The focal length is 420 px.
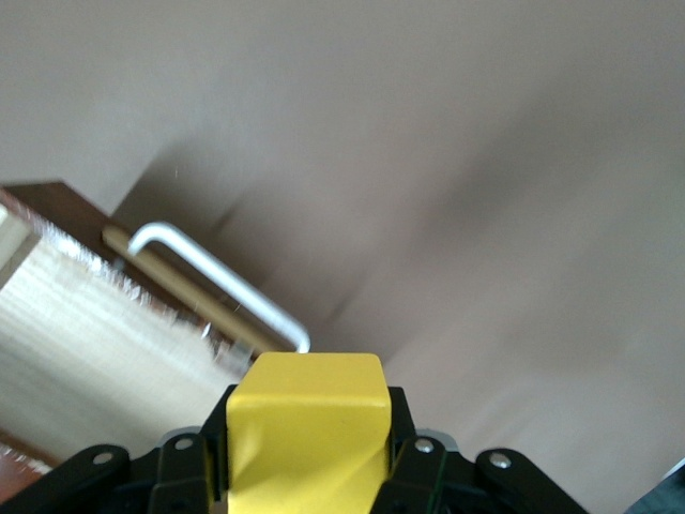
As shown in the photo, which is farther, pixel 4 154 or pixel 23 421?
pixel 23 421

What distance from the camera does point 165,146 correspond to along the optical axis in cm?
43.8

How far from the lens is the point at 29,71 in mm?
409

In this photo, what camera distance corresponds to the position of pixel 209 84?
423 millimetres

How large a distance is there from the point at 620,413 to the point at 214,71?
0.680 metres

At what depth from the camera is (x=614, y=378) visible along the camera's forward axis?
55.9cm

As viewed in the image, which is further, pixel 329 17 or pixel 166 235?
pixel 329 17

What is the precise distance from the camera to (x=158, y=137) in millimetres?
435

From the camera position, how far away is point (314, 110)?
437 millimetres

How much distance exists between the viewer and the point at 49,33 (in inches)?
15.79

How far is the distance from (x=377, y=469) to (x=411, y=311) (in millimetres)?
394

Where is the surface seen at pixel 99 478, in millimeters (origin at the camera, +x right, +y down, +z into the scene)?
(-61, 54, 101)

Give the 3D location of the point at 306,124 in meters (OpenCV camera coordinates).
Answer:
(-0.041, -0.143, 0.441)

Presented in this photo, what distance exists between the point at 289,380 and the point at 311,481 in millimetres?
31

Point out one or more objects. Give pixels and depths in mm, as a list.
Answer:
- handle (227, 277): 336 mm
- yellow block (308, 423): 124 mm

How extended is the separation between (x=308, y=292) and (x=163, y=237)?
0.689 ft

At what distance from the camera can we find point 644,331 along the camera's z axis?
0.542 metres

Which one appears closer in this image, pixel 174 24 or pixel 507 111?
pixel 174 24
